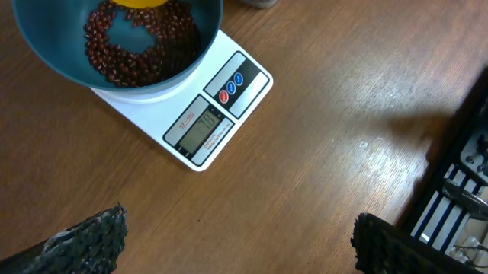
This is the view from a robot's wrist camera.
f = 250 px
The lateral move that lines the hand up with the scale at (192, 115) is 6.0 centimeters to the left.
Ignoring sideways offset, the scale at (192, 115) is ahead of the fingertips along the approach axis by 20.0 centimeters.
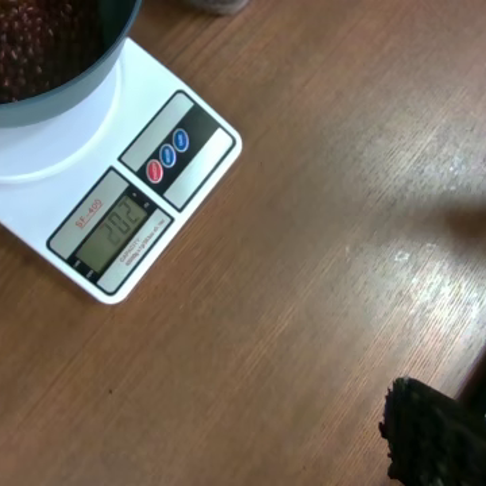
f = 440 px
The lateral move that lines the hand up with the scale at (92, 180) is 6.5 centimeters to the left.
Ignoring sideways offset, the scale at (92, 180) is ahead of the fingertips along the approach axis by 20.7 centimeters.
